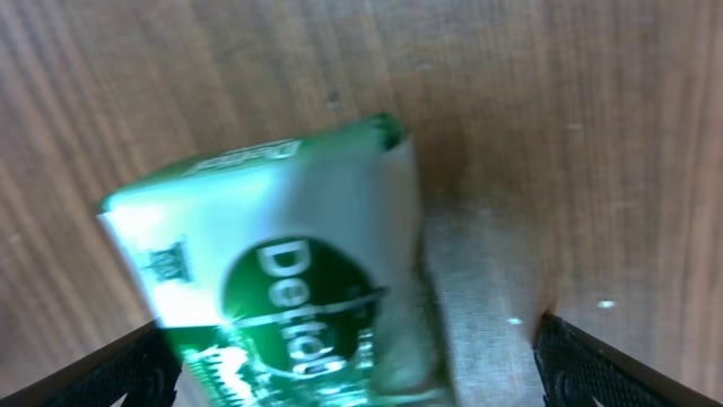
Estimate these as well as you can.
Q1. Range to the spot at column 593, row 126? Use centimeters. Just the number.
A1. 7.8

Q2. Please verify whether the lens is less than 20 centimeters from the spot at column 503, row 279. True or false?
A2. true

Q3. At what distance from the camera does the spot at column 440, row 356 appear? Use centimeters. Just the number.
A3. 8.2

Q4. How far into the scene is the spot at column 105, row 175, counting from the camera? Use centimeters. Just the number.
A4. 9.5

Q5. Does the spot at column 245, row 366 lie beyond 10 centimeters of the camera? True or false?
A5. false

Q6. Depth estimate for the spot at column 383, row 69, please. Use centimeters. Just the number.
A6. 7.8

